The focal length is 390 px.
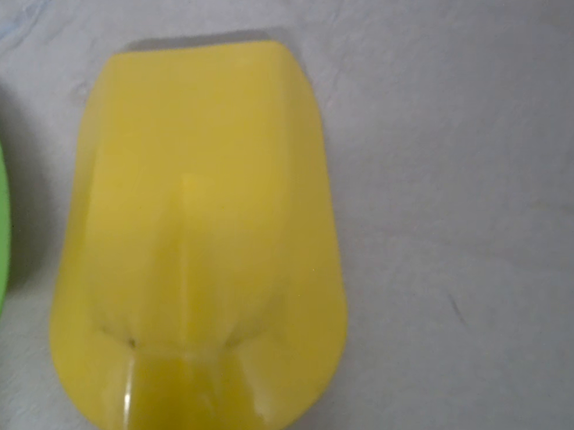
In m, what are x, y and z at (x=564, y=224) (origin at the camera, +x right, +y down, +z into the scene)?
(0.063, 0.003, 0.112)

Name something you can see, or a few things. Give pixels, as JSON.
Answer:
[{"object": "yellow shovel", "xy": [200, 215]}]

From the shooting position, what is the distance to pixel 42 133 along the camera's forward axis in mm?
102

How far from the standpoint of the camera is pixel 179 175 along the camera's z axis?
0.271 ft

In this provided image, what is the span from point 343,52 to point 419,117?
0.03 meters

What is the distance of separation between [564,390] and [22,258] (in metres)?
0.14

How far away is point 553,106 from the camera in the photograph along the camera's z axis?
11.8 centimetres

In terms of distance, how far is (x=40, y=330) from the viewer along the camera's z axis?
92 mm

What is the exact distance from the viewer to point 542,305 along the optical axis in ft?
0.35

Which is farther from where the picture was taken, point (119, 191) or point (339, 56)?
point (339, 56)

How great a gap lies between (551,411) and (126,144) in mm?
114

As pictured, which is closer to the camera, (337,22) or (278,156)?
(278,156)

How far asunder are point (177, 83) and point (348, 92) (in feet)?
0.15

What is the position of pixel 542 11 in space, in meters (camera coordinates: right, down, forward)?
(0.061, -0.047, 0.123)

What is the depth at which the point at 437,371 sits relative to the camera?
4.03 inches

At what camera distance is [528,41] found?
12.1cm

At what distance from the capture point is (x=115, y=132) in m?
0.09
